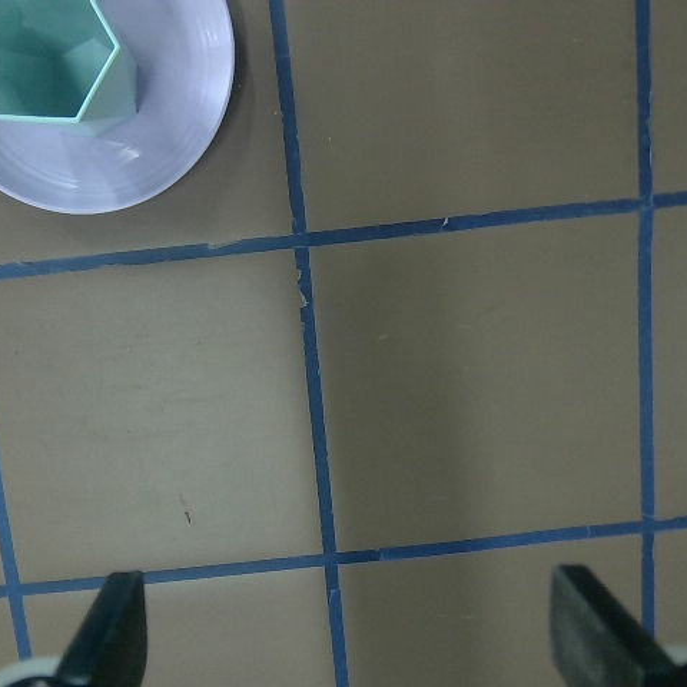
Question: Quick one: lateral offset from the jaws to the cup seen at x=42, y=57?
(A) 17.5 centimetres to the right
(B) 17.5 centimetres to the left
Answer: (B) 17.5 centimetres to the left

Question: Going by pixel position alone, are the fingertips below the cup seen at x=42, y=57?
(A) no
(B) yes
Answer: (B) yes

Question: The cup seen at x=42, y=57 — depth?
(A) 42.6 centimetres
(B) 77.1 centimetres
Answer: (A) 42.6 centimetres

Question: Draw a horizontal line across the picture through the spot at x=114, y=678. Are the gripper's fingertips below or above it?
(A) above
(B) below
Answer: (A) above

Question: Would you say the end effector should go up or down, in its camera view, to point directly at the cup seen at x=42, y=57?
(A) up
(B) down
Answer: (A) up

